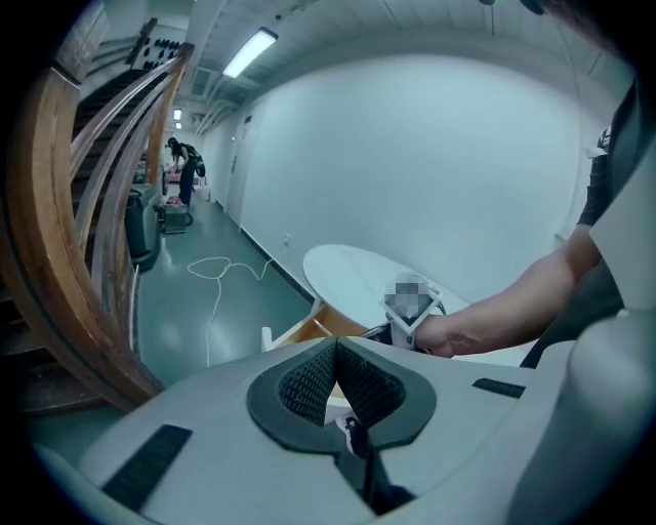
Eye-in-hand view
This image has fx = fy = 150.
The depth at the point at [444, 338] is 0.2 metres.
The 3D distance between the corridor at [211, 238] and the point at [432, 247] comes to 2.4 metres.
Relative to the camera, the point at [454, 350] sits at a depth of 0.2 metres.
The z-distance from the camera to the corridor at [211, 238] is 1.8 metres.
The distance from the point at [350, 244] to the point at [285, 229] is 0.7 metres.
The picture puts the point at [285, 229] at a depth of 1.5 metres.
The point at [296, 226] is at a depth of 1.4 metres.
